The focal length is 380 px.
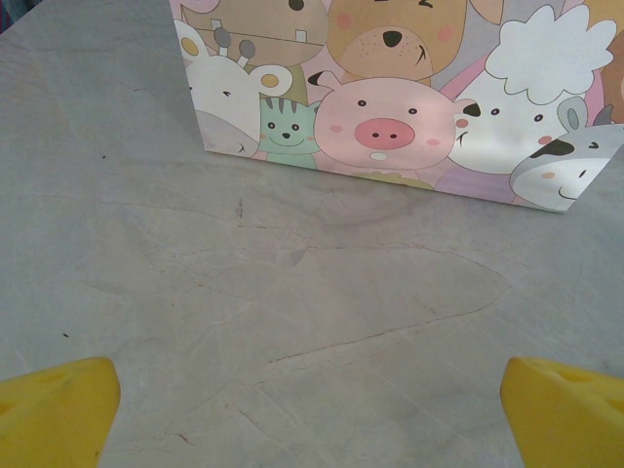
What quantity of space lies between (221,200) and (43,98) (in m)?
0.157

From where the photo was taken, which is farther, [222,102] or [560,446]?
[222,102]

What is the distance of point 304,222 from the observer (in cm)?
19.8

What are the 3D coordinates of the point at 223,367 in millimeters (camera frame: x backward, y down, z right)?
(-151, 52, -33)

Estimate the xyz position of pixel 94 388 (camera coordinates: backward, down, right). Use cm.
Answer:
(-8.4, 3.4, -4.7)

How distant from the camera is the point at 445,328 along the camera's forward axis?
166mm

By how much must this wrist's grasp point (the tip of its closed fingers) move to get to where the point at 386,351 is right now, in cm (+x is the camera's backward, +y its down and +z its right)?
(-6.5, 1.3, 3.2)

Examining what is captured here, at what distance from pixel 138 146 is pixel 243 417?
0.168 m

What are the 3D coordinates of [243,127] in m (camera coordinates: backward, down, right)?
(-0.205, -0.058, -0.034)

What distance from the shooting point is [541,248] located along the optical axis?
0.195m

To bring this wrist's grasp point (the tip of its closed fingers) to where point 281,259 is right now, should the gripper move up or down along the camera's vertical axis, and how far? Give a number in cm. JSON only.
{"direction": "up", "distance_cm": 2.3}

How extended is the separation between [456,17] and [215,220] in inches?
5.43

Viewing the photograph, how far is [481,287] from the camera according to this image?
0.588ft

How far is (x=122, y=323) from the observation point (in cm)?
16.0

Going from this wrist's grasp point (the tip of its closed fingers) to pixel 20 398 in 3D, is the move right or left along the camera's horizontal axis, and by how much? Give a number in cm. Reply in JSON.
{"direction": "left", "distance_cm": 5.4}

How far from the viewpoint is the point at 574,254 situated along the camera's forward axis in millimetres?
193

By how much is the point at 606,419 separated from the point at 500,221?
157mm

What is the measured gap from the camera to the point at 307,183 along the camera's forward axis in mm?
216

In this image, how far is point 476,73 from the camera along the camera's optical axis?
15.7 centimetres

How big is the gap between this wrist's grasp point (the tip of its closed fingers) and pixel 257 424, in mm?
60

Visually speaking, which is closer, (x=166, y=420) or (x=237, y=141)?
(x=166, y=420)

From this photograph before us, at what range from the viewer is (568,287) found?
0.595 ft

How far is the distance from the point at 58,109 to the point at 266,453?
0.803 feet

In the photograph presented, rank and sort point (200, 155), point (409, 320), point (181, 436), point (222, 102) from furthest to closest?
1. point (200, 155)
2. point (222, 102)
3. point (409, 320)
4. point (181, 436)

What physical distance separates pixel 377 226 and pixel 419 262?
2.8 cm

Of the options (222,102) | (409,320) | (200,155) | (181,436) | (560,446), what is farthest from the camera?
(200,155)

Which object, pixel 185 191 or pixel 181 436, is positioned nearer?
pixel 181 436
